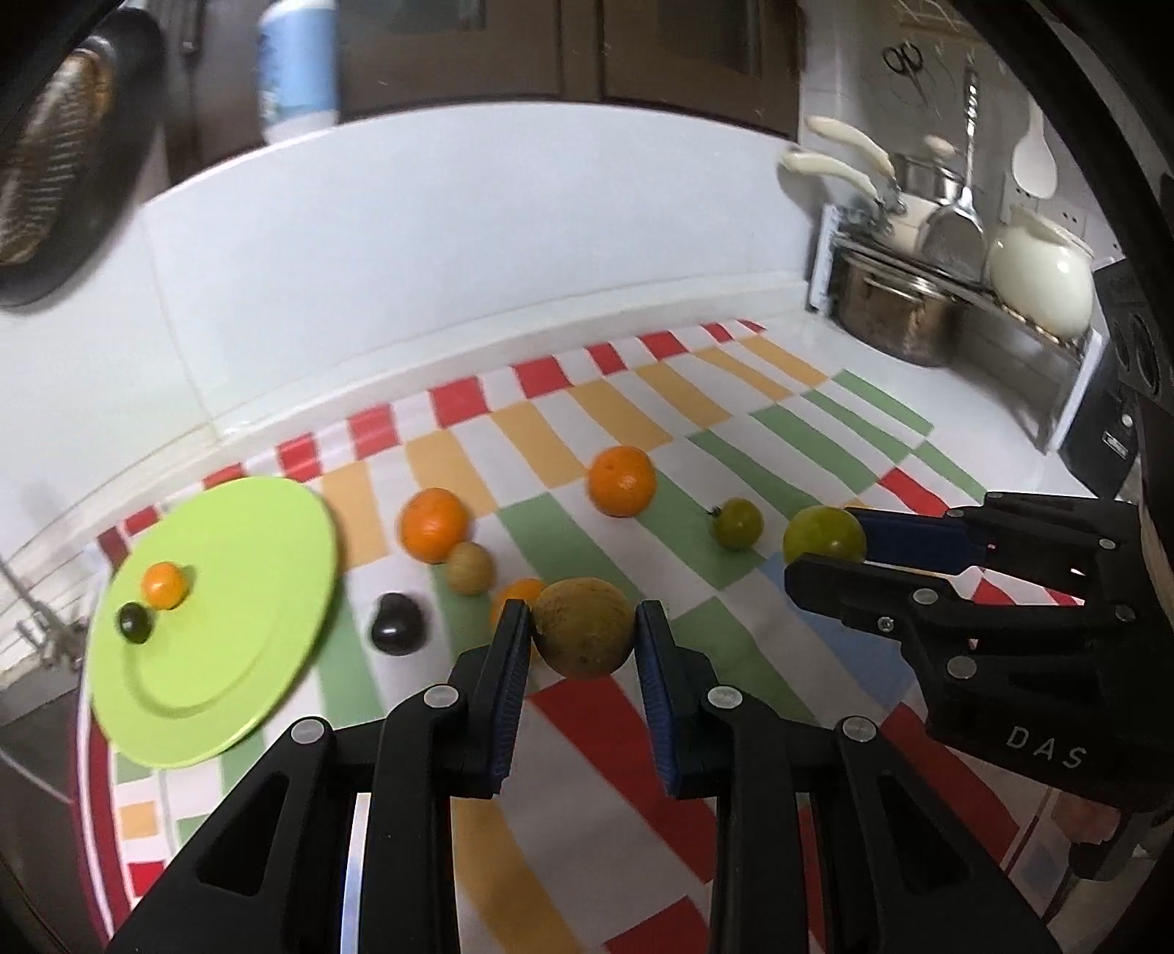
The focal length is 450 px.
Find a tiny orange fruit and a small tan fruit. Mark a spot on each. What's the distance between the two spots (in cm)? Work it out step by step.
Tiny orange fruit: pixel (434, 521), depth ≈ 22.4 cm
Small tan fruit: pixel (585, 621), depth ≈ 10.8 cm
Offset in the image plane ≈ 7.9 cm
Depth offset = 22.4 - 10.8 = 11.6 cm
Straight-line distance = √(offset in the image plane² + depth offset²) = √(7.9² + 11.6²) = 14.0 cm
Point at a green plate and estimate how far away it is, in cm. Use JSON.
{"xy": [254, 548], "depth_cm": 23.6}
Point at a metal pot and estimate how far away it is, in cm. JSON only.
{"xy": [899, 312], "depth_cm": 41.8}
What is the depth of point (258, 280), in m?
0.229
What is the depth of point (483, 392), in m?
0.359
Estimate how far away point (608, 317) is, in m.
0.399
